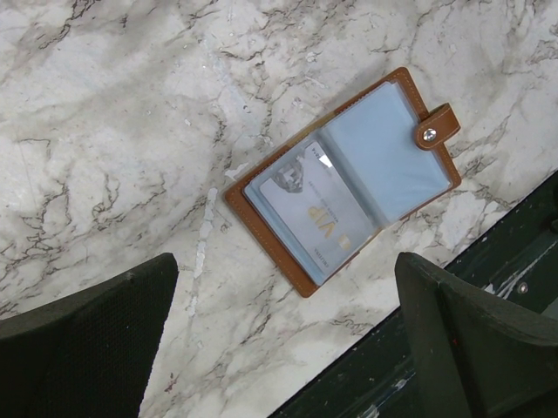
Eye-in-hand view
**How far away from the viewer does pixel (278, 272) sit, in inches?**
approximately 11.1 in

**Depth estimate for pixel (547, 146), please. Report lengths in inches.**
approximately 14.0 in

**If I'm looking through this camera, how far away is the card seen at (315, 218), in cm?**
approximately 27.4 cm

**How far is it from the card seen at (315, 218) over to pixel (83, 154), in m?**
approximately 0.154 m

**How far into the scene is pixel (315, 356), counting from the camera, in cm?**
approximately 30.3 cm

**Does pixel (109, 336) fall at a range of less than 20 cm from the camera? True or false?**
true

